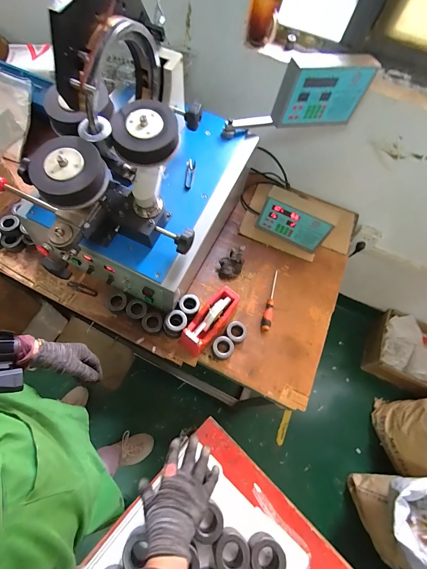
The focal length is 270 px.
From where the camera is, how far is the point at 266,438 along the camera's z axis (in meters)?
1.29

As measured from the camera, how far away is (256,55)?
87.1 centimetres

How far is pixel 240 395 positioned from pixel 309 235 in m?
0.82

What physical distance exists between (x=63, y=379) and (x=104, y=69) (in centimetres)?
129.6

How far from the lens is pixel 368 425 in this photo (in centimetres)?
138.6

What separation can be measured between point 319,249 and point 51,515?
1013 millimetres

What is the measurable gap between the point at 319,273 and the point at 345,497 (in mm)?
1017

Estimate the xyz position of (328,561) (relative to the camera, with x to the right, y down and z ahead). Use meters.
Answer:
(0.238, 0.590, 0.598)

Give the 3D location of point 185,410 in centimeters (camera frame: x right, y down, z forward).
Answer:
(-14.4, 59.1, 126.0)

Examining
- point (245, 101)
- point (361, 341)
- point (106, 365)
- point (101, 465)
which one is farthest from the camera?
point (361, 341)

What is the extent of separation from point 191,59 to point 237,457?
1.18 meters

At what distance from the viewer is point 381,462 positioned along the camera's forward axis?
129.2 cm

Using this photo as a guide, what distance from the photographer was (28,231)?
773mm

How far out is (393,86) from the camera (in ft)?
2.70

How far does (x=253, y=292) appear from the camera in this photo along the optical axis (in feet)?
2.96

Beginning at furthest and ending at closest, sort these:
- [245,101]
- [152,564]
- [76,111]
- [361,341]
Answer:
[361,341] > [245,101] > [76,111] > [152,564]

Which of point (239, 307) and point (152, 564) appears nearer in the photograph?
point (152, 564)

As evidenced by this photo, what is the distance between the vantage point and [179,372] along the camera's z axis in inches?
53.05

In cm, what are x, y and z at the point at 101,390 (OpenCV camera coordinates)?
(-53.7, 49.9, 122.1)

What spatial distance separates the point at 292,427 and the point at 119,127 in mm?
1399

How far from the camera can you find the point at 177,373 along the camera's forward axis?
1341 millimetres

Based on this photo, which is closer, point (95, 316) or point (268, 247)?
point (95, 316)

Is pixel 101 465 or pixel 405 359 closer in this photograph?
pixel 101 465
